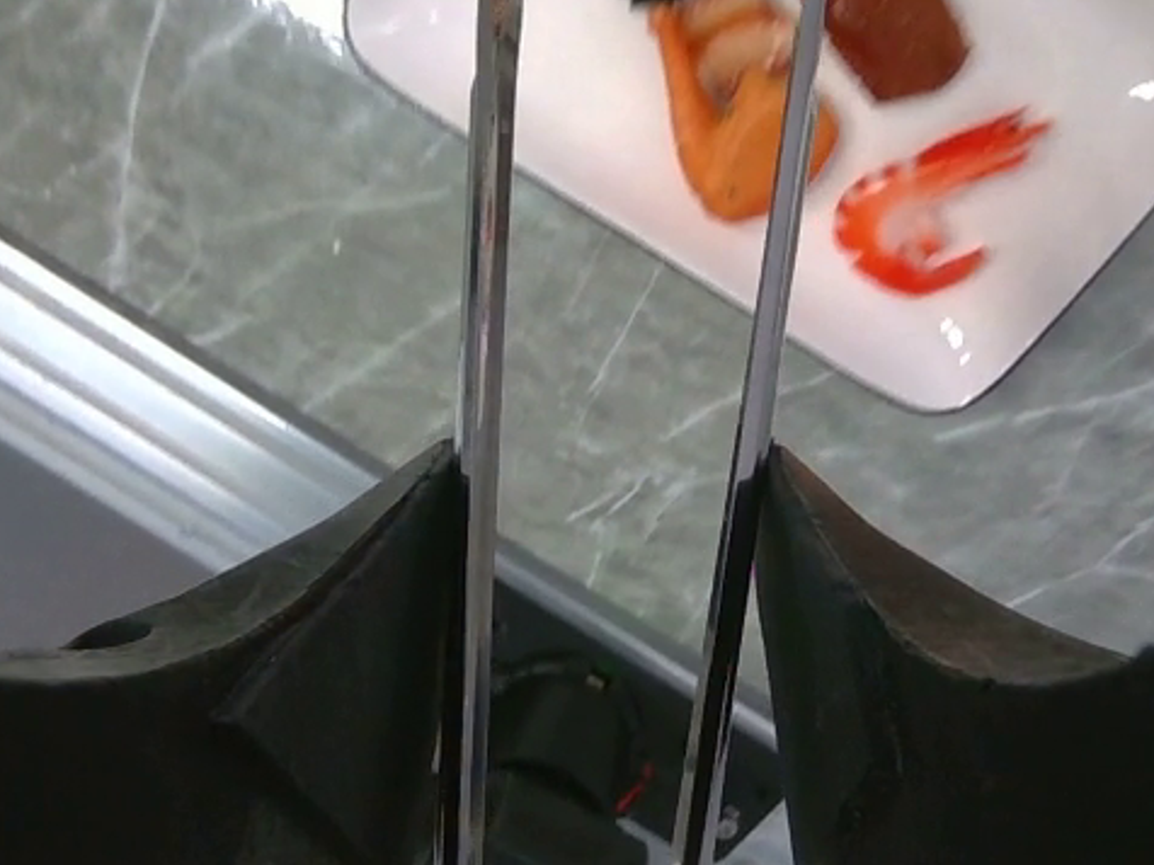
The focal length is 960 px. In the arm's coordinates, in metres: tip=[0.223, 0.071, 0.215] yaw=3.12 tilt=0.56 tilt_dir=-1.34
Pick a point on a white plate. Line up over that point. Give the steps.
White plate: pixel (1092, 32)
Going straight down, the gripper lands at: (713, 223)
Offset right in the image ≈ 0.112 m
Offset up in the image ≈ 0.060 m
Image right, in the arm's axes = (cos(yaw), sin(yaw)) = (cos(3.12), sin(3.12)) = (-1.000, 0.022)
Image up, in the arm's axes = (-sin(yaw), cos(yaw)) = (-0.022, -1.000)
Move = offset right · image right + offset up · image up = 0.112 · (-1.000, 0.022) + 0.060 · (-0.022, -1.000) = (-0.113, -0.058) m
Target = tip + move = (0.223, 0.071) + (-0.113, -0.058) = (0.110, 0.013) m
Length of the move = √((-0.113)² + (-0.058)²) = 0.127 m
Lined up already (within 0.02 m)? 0.127 ≥ 0.02, so no
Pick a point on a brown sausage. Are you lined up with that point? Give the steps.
Brown sausage: pixel (893, 25)
Going straight down, the gripper lands at: (713, 223)
Offset right in the image ≈ 0.053 m
Offset up in the image ≈ 0.062 m
Image right, in the arm's axes = (cos(yaw), sin(yaw)) = (cos(3.12), sin(3.12)) = (-1.000, 0.022)
Image up, in the arm's axes = (-sin(yaw), cos(yaw)) = (-0.022, -1.000)
Move = offset right · image right + offset up · image up = 0.053 · (-1.000, 0.022) + 0.062 · (-0.022, -1.000) = (-0.054, -0.061) m
Target = tip + move = (0.223, 0.071) + (-0.054, -0.061) = (0.169, 0.010) m
Length of the move = √((-0.054)² + (-0.061)²) = 0.081 m
Lined up (within 0.02 m)? 0.081 ≥ 0.02, so no
